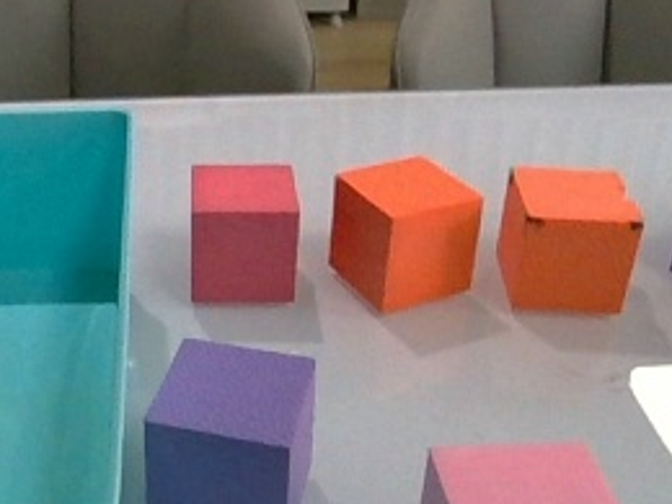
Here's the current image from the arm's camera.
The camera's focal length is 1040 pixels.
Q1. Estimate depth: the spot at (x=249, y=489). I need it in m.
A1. approximately 0.405 m

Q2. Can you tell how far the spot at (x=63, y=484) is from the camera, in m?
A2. approximately 0.447 m

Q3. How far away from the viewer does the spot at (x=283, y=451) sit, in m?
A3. approximately 0.391 m

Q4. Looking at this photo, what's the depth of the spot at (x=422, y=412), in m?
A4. approximately 0.520 m

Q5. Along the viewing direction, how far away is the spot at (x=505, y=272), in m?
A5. approximately 0.615 m

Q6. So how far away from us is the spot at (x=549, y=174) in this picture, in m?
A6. approximately 0.612 m

